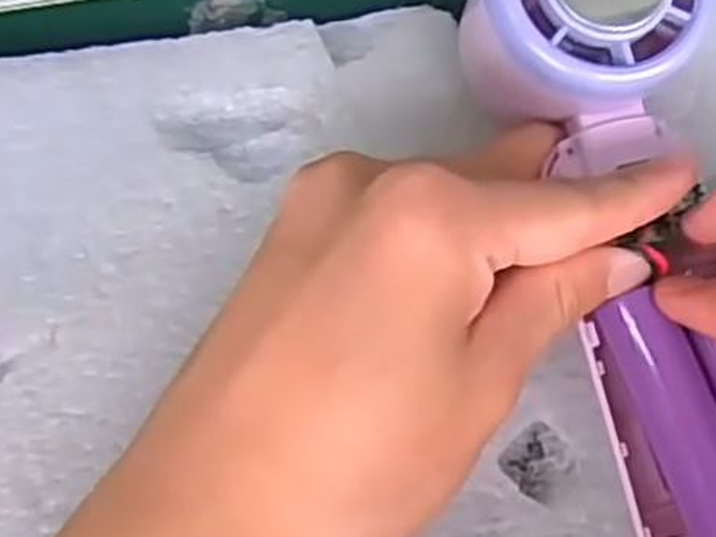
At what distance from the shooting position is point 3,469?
0.879ft

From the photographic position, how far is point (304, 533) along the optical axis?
0.189 meters

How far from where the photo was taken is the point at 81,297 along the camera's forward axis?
10.99 inches

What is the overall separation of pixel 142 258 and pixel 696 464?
154 millimetres

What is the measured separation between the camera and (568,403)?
10.35 inches

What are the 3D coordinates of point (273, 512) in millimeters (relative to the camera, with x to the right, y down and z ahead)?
(-15, 44, 187)

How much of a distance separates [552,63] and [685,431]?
0.091 meters

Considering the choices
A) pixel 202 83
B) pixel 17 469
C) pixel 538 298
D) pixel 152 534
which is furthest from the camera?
pixel 202 83

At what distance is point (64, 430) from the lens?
27.0 cm

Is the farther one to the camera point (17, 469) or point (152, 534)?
point (17, 469)

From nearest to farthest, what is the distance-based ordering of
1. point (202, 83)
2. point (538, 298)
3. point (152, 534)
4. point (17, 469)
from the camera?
point (152, 534) < point (538, 298) < point (17, 469) < point (202, 83)

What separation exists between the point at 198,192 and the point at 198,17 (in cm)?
6.2

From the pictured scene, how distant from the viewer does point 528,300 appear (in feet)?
0.722

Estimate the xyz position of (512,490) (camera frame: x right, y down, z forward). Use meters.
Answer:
(0.040, 0.057, 0.258)

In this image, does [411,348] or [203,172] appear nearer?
[411,348]

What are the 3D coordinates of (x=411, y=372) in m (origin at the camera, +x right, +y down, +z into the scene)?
(0.010, 0.020, 0.194)

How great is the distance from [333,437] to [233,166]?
12.1 centimetres

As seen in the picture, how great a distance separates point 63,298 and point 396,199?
12.0 cm

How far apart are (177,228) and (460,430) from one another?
0.378ft

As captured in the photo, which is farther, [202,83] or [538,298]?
[202,83]

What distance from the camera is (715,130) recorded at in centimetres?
28.0

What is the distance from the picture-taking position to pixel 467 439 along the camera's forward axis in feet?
0.674

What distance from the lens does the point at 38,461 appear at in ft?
0.876
